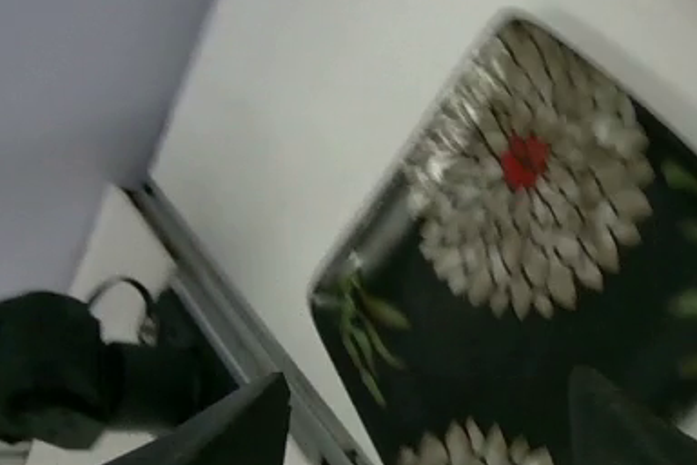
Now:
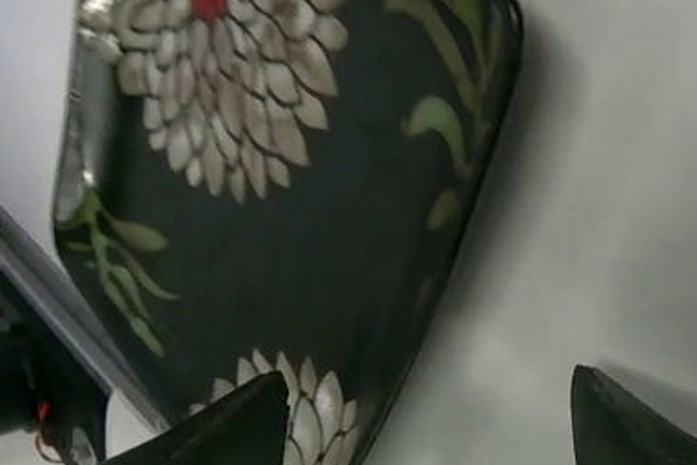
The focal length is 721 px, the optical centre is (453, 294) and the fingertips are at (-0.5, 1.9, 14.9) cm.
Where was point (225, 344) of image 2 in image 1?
[444, 409]
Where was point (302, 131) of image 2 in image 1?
[576, 286]
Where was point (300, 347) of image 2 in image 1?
[520, 426]
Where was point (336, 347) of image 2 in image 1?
[556, 433]
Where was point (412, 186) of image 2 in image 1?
[669, 344]
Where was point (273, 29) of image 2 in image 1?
[574, 215]
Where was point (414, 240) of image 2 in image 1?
[660, 377]
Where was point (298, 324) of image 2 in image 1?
[524, 410]
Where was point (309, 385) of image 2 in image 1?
[518, 454]
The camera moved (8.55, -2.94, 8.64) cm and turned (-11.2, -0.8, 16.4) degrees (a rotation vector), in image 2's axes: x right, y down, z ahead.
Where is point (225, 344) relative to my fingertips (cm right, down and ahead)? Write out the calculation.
Same point in image 1: (444, 409)
Lens distortion: small
Corrected for the turn = (444, 409) rotated by (11.2, 0.8, -16.4) degrees = (467, 265)
Disparity in x = 467 - 225 = 242 px
Pixels from centre = 467 - 453 = 14 px
Depth = (focal length * move right - pixels from centre * move ahead) / disparity = (721 * 8.55 - 14 * 8.64) / 242 = (6164.55 - 120.96) / 242 = 6043.59 / 242 = 25.0 cm
Right of the camera = (x - centre x) * depth / focal length = (225 - 453) * 25.0 / 721 = -7.9 cm
Down from the camera = (y - centre y) * depth / focal length = (344 - 294) * 25.0 / 721 = 1.7 cm
From the fingertips = (right, down, depth) - fingertips = (-7.9, 1.7, 25.0) - (-0.5, 1.9, 14.9) = (-7.4, -0.2, 10.1) cm
Would closing now pinch that exact spot? no
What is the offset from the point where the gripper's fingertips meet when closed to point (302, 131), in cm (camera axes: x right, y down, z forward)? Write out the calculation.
Same point in image 1: (576, 286)
Lens distortion: small
Corrected for the turn = (576, 286) rotated by (11.2, 0.8, -16.4) degrees = (562, 107)
Disparity in x = 562 - 302 = 260 px
Pixels from centre = 562 - 453 = 109 px
Depth = (focal length * move right - pixels from centre * move ahead) / disparity = (721 * 8.55 - 109 * 8.64) / 260 = (6164.55 - 941.76) / 260 = 5222.79 / 260 = 20.1 cm
Right of the camera = (x - centre x) * depth / focal length = (302 - 453) * 20.1 / 721 = -4.2 cm
Down from the camera = (y - centre y) * depth / focal length = (131 - 294) * 20.1 / 721 = -4.5 cm
From the fingertips = (right, down, depth) - fingertips = (-4.2, -4.5, 20.1) - (-0.5, 1.9, 14.9) = (-3.7, -6.4, 5.2) cm
Would closing now pinch that exact spot? no
